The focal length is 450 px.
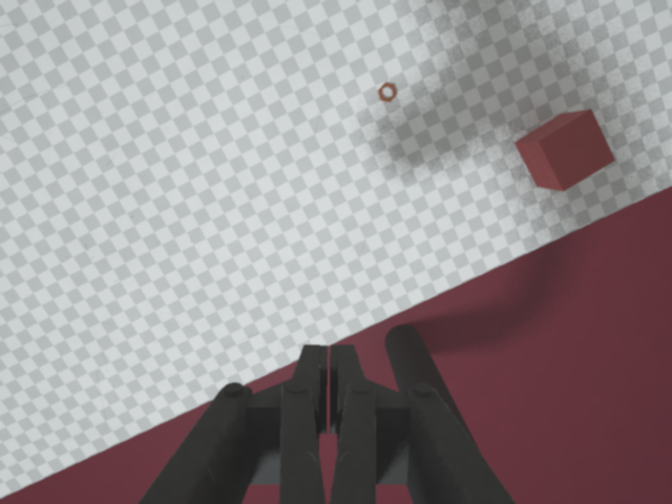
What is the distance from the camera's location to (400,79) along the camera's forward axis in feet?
1.112

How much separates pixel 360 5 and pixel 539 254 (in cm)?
87.4

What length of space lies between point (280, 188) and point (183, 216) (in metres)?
0.082

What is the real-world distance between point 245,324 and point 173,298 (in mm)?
63

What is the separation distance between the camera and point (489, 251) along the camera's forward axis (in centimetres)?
37.1

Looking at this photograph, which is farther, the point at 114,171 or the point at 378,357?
the point at 378,357

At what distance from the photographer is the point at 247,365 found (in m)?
0.388

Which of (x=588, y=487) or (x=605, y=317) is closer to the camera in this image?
(x=605, y=317)

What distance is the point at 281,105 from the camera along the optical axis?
1.119 ft

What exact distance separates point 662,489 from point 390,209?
136.3 cm

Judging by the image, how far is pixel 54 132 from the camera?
342mm

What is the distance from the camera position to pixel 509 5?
329mm

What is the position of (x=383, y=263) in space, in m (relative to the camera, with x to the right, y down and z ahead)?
(0.040, 0.009, 0.371)

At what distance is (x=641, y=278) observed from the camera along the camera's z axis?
1067mm

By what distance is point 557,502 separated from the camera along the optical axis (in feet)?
3.944

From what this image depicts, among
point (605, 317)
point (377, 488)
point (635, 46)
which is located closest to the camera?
point (635, 46)

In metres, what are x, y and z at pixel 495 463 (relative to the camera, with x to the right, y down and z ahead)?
(0.418, 0.555, 1.171)
